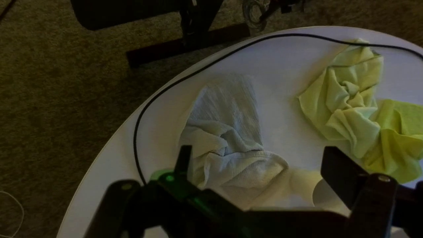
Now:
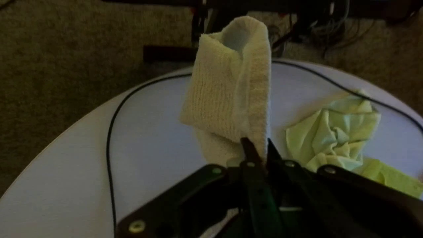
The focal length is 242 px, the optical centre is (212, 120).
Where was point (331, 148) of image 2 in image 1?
[346, 102]
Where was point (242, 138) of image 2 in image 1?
moved
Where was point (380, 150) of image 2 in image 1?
[389, 90]
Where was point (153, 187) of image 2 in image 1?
hidden
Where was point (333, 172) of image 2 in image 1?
on the gripper
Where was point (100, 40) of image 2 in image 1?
[81, 59]
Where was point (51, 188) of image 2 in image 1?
hidden
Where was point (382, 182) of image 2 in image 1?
[399, 119]
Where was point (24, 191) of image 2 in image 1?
[74, 228]
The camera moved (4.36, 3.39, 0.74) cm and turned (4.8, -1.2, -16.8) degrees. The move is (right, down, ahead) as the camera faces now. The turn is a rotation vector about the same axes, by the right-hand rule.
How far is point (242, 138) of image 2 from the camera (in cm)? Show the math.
Match in image 1: it moved, so can't triangulate
Depth ≈ 16.5 cm
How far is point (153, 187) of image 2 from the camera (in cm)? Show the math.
Match in image 1: hidden, so can't triangulate
Depth ≈ 53.3 cm
